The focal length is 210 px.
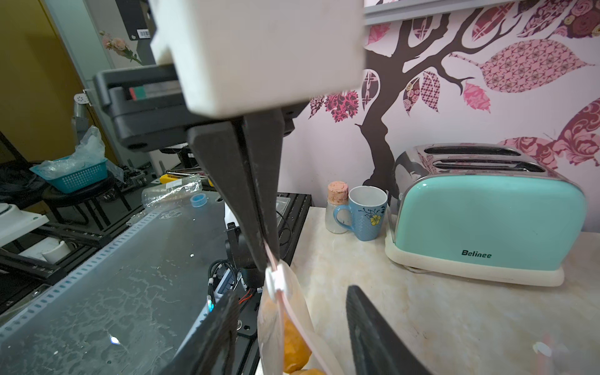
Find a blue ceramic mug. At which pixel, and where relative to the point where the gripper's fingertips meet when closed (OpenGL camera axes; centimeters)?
[363, 214], offset (15.3, -1.7, -35.7)

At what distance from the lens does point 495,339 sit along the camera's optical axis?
310mm

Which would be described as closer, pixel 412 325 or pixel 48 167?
pixel 412 325

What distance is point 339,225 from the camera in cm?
49.7

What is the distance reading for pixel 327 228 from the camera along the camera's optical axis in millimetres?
547

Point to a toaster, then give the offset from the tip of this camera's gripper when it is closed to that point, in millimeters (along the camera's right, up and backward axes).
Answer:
(487, 223), offset (318, -16, -247)

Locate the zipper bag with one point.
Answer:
[271,324]

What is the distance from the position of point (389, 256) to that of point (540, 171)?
0.264 m

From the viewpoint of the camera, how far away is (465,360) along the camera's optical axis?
29.4 cm

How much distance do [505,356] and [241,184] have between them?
1.437ft

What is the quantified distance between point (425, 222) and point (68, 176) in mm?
1558

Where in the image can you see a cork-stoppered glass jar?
[338,207]

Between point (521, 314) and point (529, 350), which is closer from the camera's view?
point (529, 350)

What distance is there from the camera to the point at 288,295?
11.1 centimetres

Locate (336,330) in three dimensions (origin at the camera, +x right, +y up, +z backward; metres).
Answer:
(0.072, -0.228, -0.342)

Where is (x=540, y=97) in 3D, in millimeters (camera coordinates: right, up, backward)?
(503, 156, -425)

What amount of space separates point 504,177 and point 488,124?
0.719ft

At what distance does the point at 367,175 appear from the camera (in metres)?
0.610

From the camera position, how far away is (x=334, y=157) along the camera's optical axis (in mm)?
615

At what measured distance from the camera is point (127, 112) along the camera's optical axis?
0.267 feet

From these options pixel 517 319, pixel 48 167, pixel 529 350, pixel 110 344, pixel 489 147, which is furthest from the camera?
pixel 48 167
